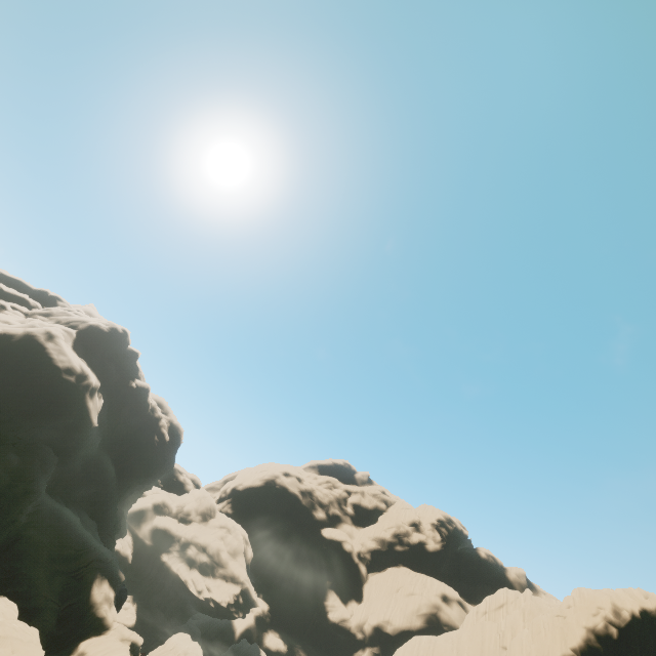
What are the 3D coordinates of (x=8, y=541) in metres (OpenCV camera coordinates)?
(-30.31, 20.29, 31.14)

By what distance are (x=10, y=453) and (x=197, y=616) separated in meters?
63.8

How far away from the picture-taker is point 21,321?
4147 centimetres

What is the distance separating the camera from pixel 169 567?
225ft

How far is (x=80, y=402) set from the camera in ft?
129

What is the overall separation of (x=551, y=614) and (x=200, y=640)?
7535cm

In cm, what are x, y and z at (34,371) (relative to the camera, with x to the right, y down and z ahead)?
(-3237, 480, 3616)

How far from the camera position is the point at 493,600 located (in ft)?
187

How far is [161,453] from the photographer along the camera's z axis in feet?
196

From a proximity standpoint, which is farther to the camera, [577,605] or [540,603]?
[540,603]

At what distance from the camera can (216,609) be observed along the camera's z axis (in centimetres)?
6178

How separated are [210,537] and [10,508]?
5490 cm

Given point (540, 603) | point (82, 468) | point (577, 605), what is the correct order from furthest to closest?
point (540, 603)
point (82, 468)
point (577, 605)

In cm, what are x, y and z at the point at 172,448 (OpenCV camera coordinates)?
(-2981, 2312, 6297)

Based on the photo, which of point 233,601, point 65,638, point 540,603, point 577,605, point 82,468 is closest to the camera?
point 65,638

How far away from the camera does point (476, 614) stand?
5719cm

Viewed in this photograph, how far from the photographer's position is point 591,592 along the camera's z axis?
38.0 meters

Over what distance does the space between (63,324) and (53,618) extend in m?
34.6

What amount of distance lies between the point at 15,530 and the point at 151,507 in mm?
54711

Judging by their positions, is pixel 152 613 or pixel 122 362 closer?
pixel 122 362

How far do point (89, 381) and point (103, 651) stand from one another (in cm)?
2729

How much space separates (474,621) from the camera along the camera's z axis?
184ft

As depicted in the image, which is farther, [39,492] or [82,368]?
[82,368]
